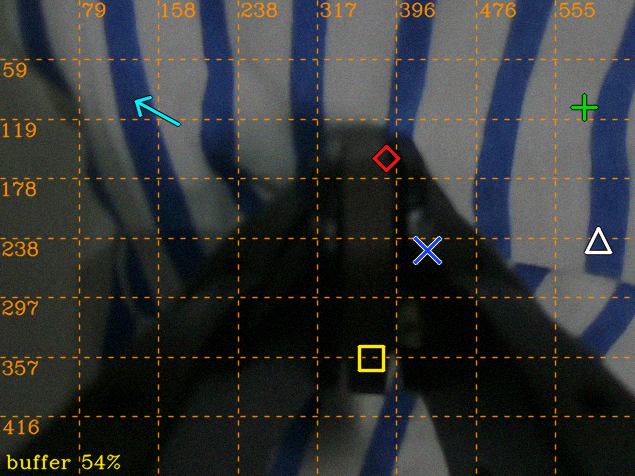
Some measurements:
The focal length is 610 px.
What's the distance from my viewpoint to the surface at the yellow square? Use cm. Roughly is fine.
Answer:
10 centimetres
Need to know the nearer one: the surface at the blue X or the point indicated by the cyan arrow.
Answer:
the surface at the blue X
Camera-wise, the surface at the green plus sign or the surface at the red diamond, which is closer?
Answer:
the surface at the red diamond
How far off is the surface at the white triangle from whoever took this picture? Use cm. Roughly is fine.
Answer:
13 centimetres
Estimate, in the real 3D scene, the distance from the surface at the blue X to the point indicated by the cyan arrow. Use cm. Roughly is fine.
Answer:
7 centimetres
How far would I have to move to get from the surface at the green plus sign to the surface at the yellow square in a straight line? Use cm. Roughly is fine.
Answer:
8 centimetres
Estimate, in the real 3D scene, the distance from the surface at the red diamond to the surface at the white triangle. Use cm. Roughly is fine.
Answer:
6 centimetres
